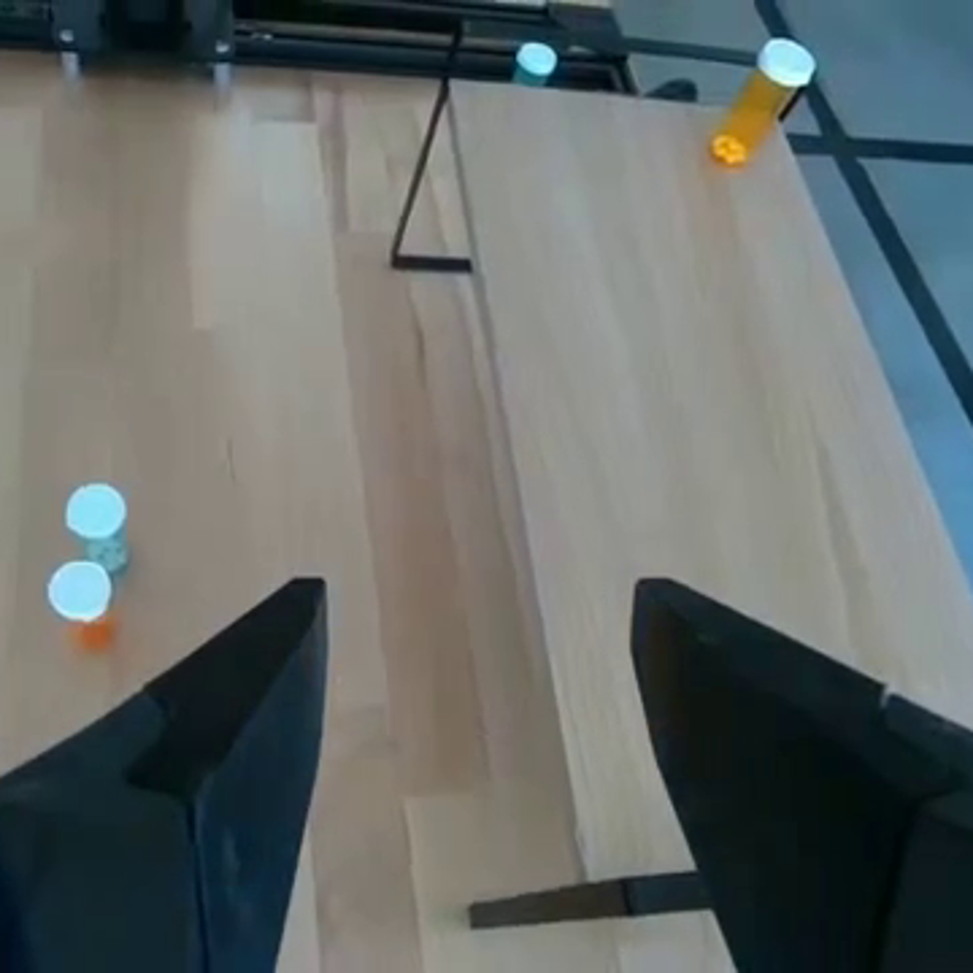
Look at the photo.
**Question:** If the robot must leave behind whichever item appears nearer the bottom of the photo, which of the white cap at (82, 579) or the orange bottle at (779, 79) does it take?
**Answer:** the orange bottle

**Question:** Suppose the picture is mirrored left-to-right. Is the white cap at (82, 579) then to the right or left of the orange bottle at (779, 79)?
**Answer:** right

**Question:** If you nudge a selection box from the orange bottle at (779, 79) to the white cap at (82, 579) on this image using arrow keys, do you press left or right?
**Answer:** left

